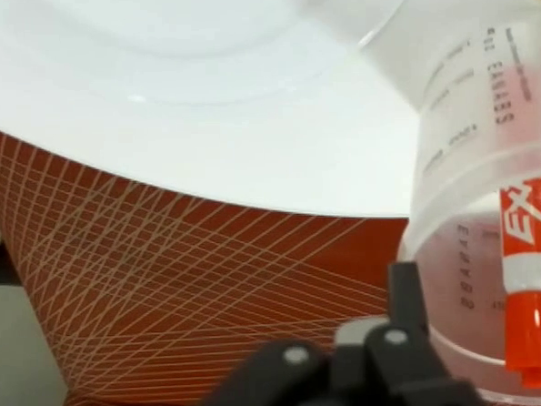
Q1. what is distance between point (x=427, y=82) and the red marker @ (x=530, y=319)
A. 115 millimeters B. 233 millimeters C. 474 millimeters D. 964 millimeters
A1. A.

Q2. camera to the red marker @ (x=530, y=319) distance pls
A. 51 millimeters B. 95 millimeters C. 176 millimeters D. 325 millimeters
A2. C.

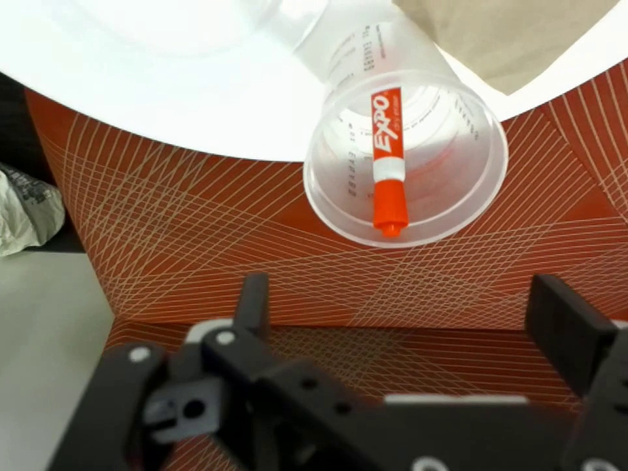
Q3. what is distance between the red marker @ (x=387, y=131) and point (x=294, y=328)
A. 2073 millimeters B. 686 millimeters C. 395 millimeters D. 1192 millimeters
A3. B.

Q4. camera to point (x=425, y=271) distance pls
A. 1629 millimeters B. 3278 millimeters C. 809 millimeters D. 6598 millimeters
A4. C.

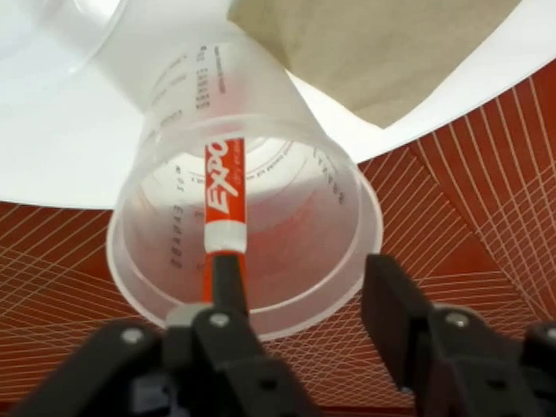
Q5. what is distance between point (x=404, y=341) and point (x=332, y=379)
A. 1317 millimeters B. 4137 millimeters C. 743 millimeters D. 2334 millimeters
A5. C.

Q6. camera to point (x=353, y=77) distance pls
A. 1185 millimeters B. 295 millimeters C. 2372 millimeters D. 592 millimeters
A6. B.

